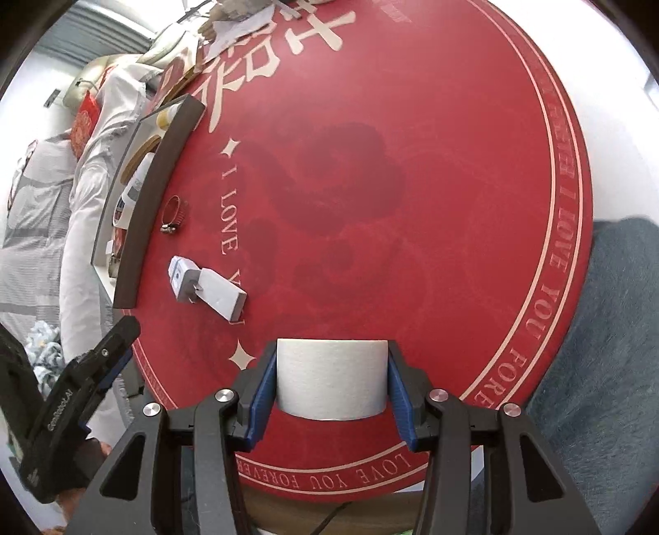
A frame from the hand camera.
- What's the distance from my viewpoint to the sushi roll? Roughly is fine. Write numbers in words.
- not found
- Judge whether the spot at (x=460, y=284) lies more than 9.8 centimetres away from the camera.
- yep
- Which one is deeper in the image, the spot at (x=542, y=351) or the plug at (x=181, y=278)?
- the plug at (x=181, y=278)
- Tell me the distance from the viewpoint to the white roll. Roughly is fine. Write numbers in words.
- eight centimetres
